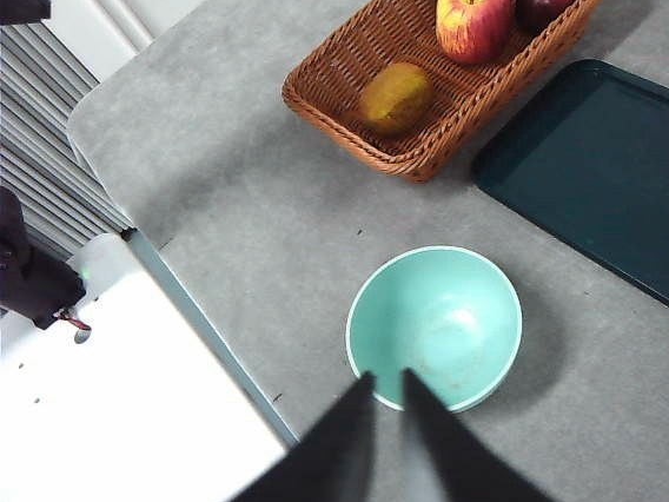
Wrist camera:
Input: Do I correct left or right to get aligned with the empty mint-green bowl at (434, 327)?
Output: Right
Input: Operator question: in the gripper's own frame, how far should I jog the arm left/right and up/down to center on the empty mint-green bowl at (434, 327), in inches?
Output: Right 1.4in / down 4.9in
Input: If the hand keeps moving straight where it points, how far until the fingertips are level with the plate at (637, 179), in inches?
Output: Roughly 12.1in
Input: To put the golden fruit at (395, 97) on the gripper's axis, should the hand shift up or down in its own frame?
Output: Up
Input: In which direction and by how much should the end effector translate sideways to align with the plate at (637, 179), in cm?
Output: Right 19.6cm
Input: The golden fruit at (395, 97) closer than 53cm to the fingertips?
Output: Yes
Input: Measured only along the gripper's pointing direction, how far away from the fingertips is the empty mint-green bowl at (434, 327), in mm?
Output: Roughly 260mm
